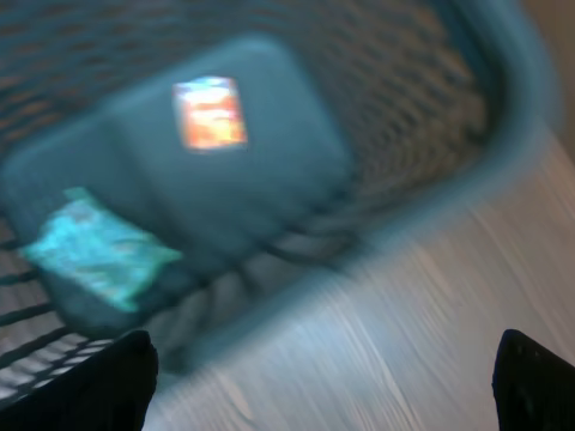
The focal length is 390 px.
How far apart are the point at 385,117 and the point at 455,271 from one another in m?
0.244

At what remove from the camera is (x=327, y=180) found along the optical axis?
457 mm

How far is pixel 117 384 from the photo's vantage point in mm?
76

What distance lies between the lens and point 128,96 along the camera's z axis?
438 mm

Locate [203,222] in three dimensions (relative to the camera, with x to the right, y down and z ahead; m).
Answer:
(-0.093, 0.007, 0.438)

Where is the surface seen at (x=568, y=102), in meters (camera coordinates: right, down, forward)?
(0.397, -0.160, 0.526)

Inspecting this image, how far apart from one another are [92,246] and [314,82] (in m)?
0.301

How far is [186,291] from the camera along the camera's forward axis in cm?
42.2

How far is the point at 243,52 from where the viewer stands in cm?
46.5

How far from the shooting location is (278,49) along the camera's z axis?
46.7 centimetres

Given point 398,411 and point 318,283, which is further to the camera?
point 398,411

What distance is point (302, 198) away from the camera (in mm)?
451

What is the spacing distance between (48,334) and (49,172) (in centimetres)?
17.1

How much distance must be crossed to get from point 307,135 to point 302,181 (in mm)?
56

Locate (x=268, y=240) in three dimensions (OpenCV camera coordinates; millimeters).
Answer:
(-20, 28, 440)

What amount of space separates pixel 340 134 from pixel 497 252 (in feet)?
0.867

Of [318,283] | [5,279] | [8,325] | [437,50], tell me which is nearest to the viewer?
[318,283]

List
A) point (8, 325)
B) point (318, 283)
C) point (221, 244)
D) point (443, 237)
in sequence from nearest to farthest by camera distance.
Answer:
point (318, 283)
point (8, 325)
point (221, 244)
point (443, 237)

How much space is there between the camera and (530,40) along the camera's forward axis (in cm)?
21.8

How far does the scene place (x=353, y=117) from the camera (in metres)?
0.418

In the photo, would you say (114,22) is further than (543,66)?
Yes

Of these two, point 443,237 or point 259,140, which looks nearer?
point 259,140

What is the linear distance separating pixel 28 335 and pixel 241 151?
0.880 feet
